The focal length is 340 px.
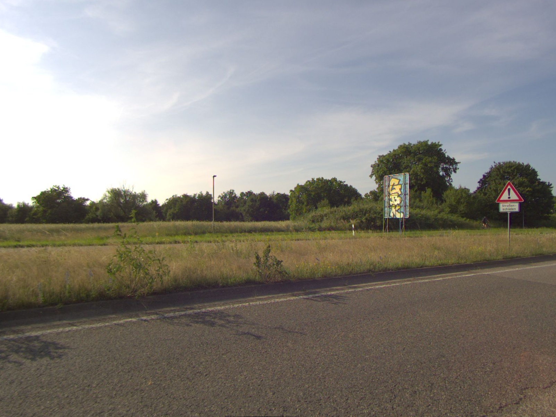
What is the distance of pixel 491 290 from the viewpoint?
263 inches

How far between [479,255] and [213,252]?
26.4ft

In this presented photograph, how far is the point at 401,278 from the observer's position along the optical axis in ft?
24.6

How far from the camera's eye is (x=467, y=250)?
35.1ft

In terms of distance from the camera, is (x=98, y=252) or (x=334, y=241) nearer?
(x=98, y=252)

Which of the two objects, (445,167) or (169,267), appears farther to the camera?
(445,167)

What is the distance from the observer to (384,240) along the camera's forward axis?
36.7ft

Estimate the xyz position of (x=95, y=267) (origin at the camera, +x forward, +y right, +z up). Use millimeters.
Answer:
(5527, -3017, -930)

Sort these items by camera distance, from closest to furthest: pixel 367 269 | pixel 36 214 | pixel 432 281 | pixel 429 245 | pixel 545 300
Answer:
pixel 545 300, pixel 432 281, pixel 367 269, pixel 429 245, pixel 36 214

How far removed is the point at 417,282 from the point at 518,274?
3059 millimetres

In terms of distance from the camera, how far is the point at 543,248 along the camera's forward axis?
12.9 metres

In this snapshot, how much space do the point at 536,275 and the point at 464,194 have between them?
51.9 metres

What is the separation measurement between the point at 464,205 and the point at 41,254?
5836 centimetres

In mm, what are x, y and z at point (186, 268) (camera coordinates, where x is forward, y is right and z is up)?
(6149, -1665, -1049)

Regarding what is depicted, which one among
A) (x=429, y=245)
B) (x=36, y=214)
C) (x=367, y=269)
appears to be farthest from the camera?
(x=36, y=214)

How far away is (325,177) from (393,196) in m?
48.5

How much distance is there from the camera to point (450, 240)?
1190 cm

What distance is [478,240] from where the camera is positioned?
12.3 meters

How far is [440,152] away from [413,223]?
1338 inches

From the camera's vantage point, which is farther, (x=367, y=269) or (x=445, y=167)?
(x=445, y=167)

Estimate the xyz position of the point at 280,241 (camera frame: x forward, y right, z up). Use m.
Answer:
(9.37, 0.05, -0.87)

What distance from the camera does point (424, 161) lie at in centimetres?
6793

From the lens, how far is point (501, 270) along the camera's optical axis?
8870mm
